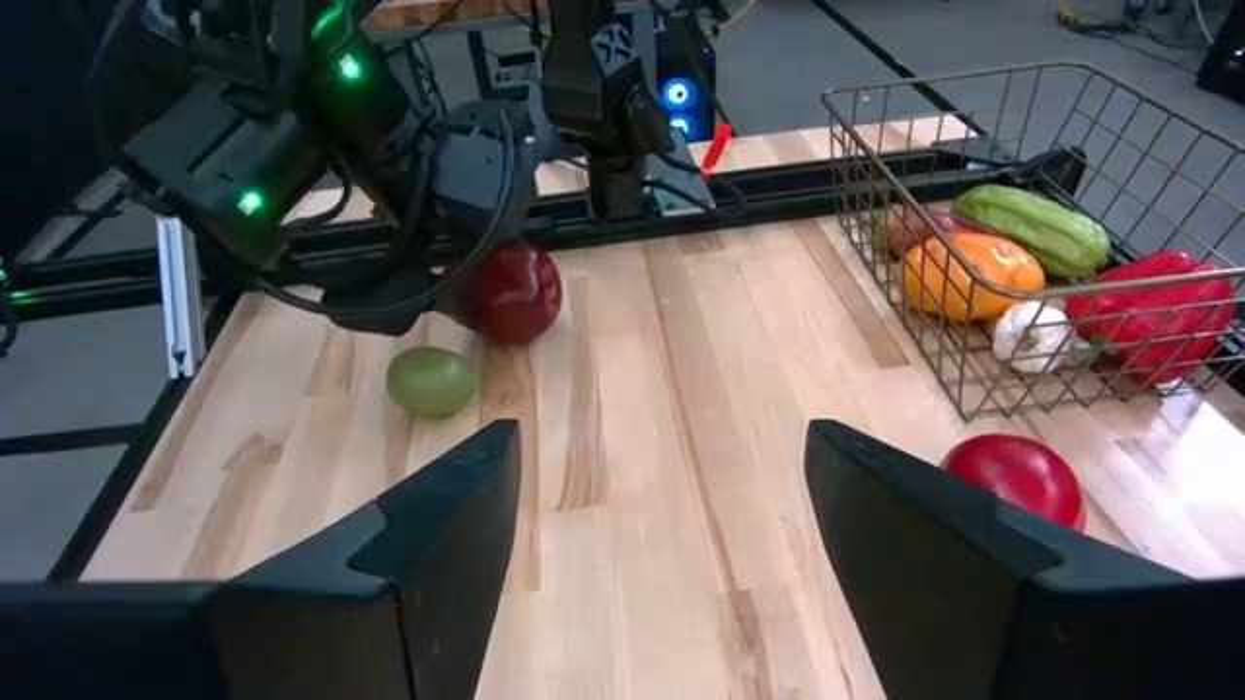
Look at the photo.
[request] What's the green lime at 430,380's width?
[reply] 5.8 cm
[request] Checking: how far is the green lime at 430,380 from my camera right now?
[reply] 41.8 cm
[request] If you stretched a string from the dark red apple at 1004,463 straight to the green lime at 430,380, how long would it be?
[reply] 33.3 cm
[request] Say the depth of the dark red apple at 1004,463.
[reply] 30.8 cm
